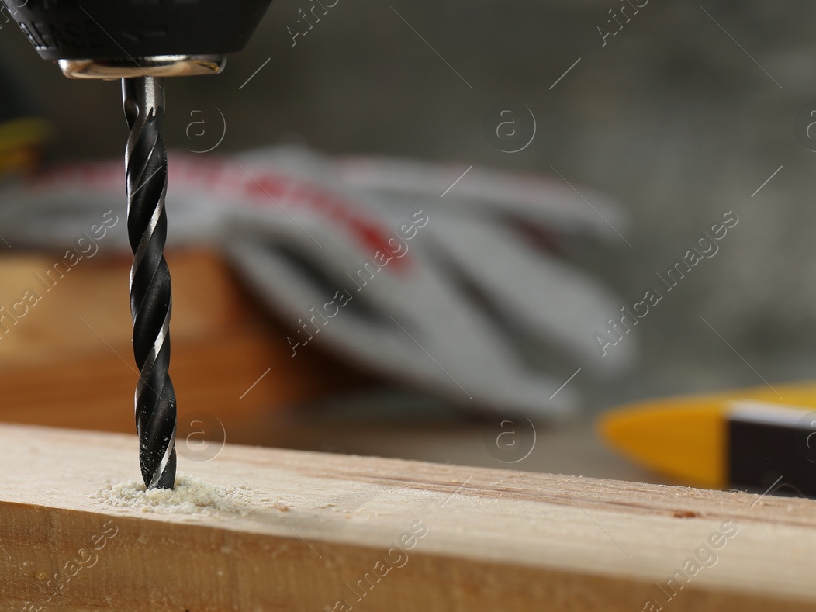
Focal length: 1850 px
> Check whether the sawdust pile at pixel x=181, y=497 lies at a greater depth than the work glove. Answer yes or no.
no
> How far back is the surface at x=788, y=278 relative to the spiral flute of drill bit at pixel x=149, y=279, as seen by the camera, in inches?
19.1
> Which has the lower depth value, the surface at x=103, y=513 or the surface at x=414, y=300?
surface at x=103, y=513
> The surface at x=688, y=272 is how far from the camera, in inches?
29.1
> distance from the spiral flute of drill bit at pixel x=149, y=279 to the sawdust pile at pixel x=181, y=497, in inches?
1.2
